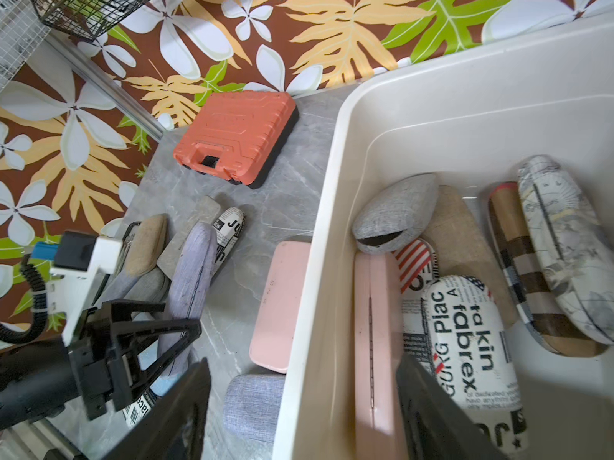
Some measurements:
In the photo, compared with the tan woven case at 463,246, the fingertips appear lower.
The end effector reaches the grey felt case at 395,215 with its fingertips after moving 7.6 centimetres to the right, 0.8 centimetres up and 12.2 centimetres forward.
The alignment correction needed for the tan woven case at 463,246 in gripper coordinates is 17.6 centimetres to the right and 5.0 centimetres down.
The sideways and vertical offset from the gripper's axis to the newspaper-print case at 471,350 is 14.4 centimetres to the right and 9.1 centimetres down.
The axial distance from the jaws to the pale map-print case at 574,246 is 10.1 centimetres.
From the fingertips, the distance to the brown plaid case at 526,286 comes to 24.5 centimetres.
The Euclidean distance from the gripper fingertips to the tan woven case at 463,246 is 25.4 centimetres.
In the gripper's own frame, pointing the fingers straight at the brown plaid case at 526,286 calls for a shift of 20.4 centimetres to the right and 5.7 centimetres down.
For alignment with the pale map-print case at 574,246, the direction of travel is right.
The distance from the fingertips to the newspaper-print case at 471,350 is 19.2 centimetres.
